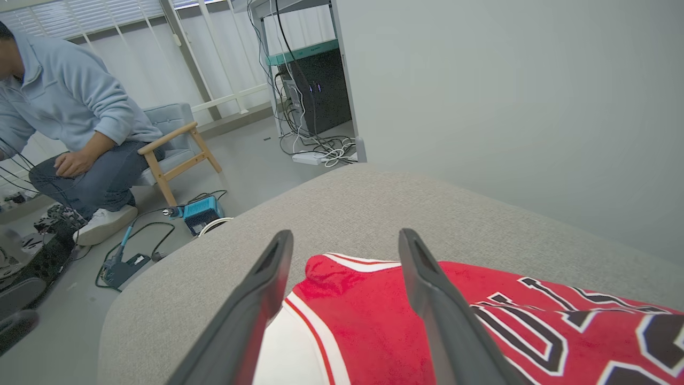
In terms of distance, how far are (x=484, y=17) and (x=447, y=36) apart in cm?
8.6

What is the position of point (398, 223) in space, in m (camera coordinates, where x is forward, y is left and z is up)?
(0.333, -0.073, -0.013)

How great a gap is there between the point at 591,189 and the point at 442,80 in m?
0.375

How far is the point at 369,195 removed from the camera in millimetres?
411

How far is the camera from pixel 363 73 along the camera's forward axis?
2.652ft

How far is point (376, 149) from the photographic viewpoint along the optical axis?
3.101 feet

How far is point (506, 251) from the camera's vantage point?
0.260m

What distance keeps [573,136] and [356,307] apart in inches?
20.16

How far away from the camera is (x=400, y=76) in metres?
0.703

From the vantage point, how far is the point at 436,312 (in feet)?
0.236

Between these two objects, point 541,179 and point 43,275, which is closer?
point 541,179

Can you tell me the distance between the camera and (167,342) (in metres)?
0.274

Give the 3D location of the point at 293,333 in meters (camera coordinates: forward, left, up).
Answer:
(0.223, 0.040, -0.102)

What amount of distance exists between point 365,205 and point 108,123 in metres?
1.379

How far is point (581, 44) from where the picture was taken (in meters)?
0.389

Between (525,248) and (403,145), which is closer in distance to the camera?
(525,248)

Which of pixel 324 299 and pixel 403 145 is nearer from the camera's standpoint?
pixel 324 299
